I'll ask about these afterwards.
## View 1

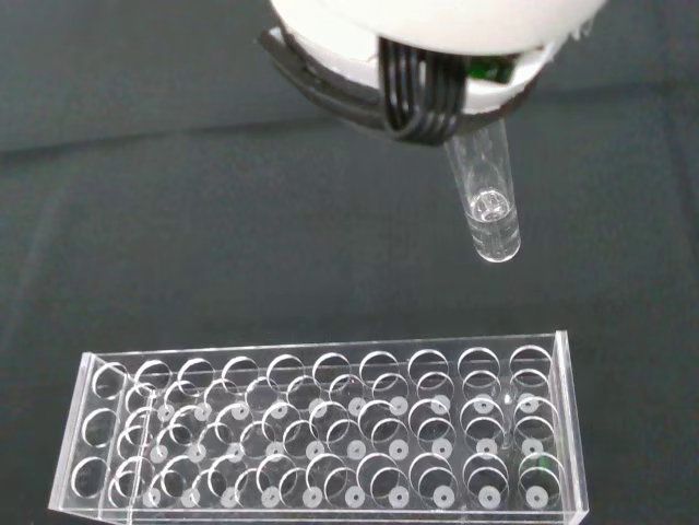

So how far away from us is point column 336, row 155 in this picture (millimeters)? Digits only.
475

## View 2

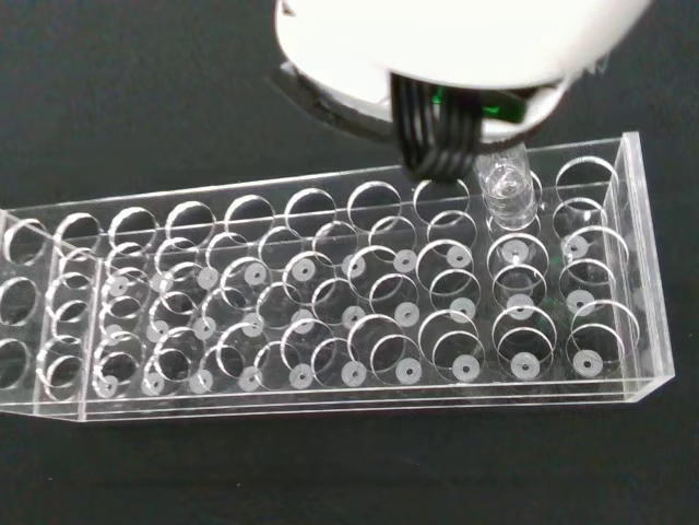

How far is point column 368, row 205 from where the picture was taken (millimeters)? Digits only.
294

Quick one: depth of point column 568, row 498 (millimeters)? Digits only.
257

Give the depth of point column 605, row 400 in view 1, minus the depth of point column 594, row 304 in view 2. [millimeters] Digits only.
92

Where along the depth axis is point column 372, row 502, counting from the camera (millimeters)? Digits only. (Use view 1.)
360

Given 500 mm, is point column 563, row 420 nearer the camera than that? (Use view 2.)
yes

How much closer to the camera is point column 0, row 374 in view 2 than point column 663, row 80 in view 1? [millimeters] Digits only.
164

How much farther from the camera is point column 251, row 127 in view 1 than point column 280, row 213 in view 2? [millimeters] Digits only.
210

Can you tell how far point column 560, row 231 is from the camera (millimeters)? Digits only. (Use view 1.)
411

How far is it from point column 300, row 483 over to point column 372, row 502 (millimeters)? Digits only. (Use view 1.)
42

